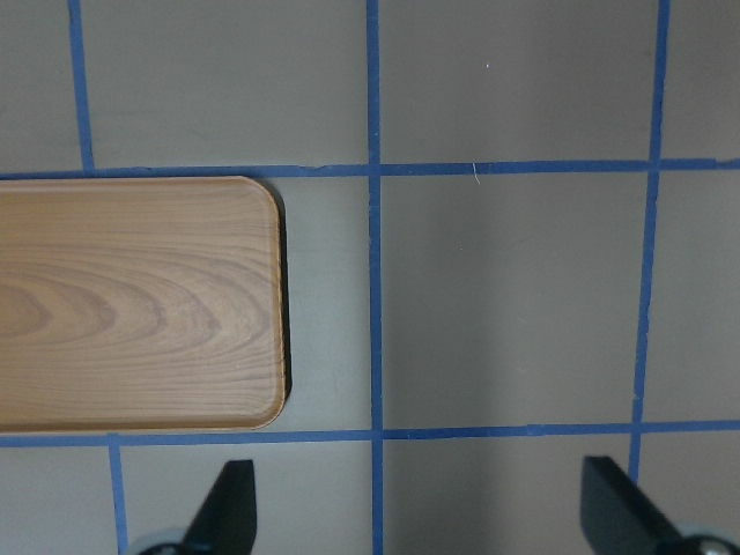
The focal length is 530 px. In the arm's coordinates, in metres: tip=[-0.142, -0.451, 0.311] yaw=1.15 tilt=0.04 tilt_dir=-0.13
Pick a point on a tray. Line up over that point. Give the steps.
Tray: at (142, 297)
Spot straight below the gripper: (383, 293)
Offset right in the picture ≈ -0.212 m
Offset up in the picture ≈ -0.002 m
Picture right, in the arm's axes = (cos(yaw), sin(yaw)) = (cos(1.15), sin(1.15)) = (0.408, 0.913)
Picture up, in the arm's axes = (-sin(yaw), cos(yaw)) = (-0.913, 0.408)
Move = offset right × picture right + offset up × picture up = -0.212 × (0.408, 0.913) + (-0.002) × (-0.913, 0.408) = (-0.085, -0.194) m
New position = tip + move = (-0.142, -0.451) + (-0.085, -0.194) = (-0.227, -0.645) m
Distance to move = √((-0.085)² + (-0.194)²) = 0.212 m
Lined up before the move (within 0.02 m)? 0.212 ≥ 0.02, so no
